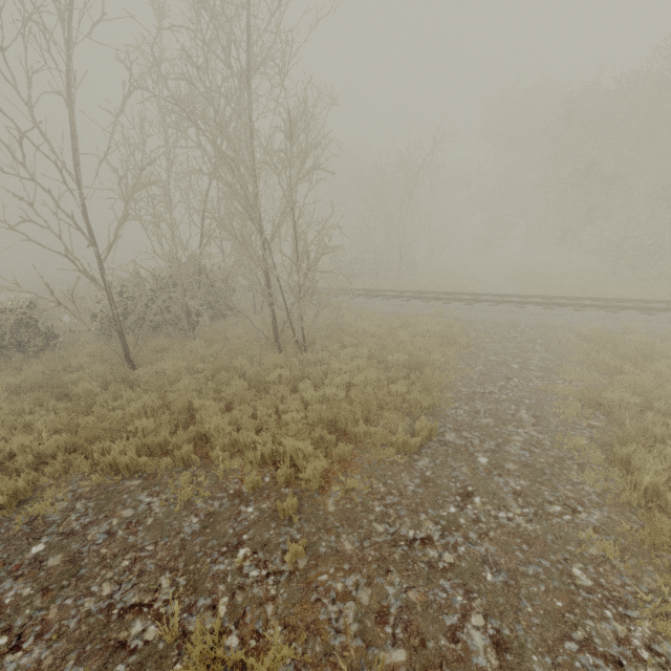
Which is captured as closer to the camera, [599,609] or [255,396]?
[599,609]

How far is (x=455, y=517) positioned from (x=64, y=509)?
6.21 metres

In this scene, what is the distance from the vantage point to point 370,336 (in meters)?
13.2

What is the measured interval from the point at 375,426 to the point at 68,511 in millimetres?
5607

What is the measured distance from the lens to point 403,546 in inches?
177

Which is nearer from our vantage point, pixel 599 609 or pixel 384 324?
pixel 599 609

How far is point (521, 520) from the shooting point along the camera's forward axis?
188 inches

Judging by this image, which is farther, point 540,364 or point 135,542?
point 540,364

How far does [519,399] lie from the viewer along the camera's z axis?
809cm

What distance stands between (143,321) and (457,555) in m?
14.7

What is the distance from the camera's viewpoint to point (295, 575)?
419 cm

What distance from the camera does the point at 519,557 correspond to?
14.0 feet

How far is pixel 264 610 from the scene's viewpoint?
3.81m

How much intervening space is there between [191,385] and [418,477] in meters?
6.33

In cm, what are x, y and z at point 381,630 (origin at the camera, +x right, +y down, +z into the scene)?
(48, 313, 355)

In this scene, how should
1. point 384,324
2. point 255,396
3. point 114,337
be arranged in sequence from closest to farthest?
1. point 255,396
2. point 384,324
3. point 114,337

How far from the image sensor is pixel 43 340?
40.9ft

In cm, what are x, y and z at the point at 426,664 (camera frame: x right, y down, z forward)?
(88, 319, 326)

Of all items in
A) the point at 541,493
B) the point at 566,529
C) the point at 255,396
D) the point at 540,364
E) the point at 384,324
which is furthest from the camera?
the point at 384,324

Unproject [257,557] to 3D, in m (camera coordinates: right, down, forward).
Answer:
(-1.04, 2.95, 4.46)

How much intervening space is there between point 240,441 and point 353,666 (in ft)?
13.9

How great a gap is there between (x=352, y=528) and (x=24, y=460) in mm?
6347
